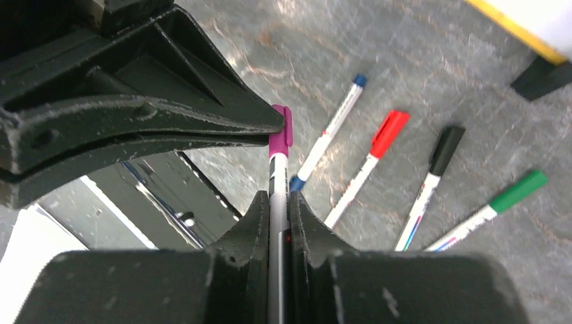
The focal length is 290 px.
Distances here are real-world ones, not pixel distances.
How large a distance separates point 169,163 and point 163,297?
28.9 cm

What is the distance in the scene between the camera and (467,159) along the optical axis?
0.756 ft

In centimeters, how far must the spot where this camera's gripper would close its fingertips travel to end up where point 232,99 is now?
5.6

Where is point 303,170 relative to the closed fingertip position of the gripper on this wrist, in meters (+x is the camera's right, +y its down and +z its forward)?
(0.018, -0.011, 0.109)

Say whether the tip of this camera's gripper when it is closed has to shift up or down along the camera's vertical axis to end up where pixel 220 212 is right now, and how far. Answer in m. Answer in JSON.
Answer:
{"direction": "down", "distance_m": 0.035}

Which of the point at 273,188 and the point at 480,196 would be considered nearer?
the point at 273,188

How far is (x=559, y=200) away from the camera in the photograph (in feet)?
0.74

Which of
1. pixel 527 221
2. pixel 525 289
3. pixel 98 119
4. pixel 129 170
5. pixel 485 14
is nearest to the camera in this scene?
pixel 98 119

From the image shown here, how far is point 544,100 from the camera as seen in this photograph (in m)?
0.20

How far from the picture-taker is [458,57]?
20.8 cm

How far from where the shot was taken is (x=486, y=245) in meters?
0.25

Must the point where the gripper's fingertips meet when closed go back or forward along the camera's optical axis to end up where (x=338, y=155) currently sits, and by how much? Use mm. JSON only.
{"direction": "forward", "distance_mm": 106}

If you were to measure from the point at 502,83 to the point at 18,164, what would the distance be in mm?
275

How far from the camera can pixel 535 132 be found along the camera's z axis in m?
0.21

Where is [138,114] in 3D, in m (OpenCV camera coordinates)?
(-0.056, -0.019, 0.111)

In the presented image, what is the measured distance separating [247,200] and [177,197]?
0.261ft

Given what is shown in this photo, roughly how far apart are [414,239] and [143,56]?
10.04 inches

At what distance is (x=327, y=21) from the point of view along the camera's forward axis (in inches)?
8.68

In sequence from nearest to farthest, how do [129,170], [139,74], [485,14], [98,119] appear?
[98,119]
[139,74]
[485,14]
[129,170]

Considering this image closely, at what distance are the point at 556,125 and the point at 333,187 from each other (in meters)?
0.17

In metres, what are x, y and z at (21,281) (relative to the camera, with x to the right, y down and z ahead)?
(-0.402, 0.181, 0.441)

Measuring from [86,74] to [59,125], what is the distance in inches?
1.00

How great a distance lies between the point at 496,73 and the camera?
8.09 inches

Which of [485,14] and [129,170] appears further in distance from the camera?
[129,170]

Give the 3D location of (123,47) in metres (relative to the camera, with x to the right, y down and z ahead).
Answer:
(-0.067, -0.048, 0.120)

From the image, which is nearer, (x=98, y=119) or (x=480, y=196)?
(x=98, y=119)

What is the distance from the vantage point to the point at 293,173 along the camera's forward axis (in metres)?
0.27
